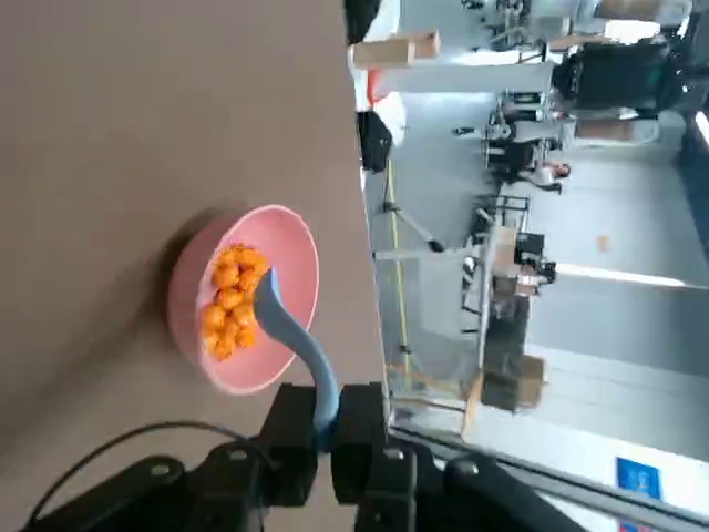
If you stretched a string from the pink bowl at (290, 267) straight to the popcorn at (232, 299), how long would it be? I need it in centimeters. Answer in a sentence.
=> The distance of the pink bowl at (290, 267) from the popcorn at (232, 299) is about 6.0cm.
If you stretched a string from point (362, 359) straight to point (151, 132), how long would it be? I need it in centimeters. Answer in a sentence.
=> The distance of point (362, 359) from point (151, 132) is about 47.9cm.
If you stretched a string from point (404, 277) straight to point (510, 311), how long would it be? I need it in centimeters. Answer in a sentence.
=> The distance of point (404, 277) from point (510, 311) is about 69.6cm.
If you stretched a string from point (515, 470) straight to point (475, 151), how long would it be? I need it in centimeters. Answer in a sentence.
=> The distance of point (515, 470) from point (475, 151) is about 526.6cm.
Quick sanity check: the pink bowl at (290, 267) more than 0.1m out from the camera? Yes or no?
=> Yes
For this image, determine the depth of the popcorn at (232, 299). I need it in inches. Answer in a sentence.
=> Looking through the camera, the popcorn at (232, 299) is about 12.5in away.
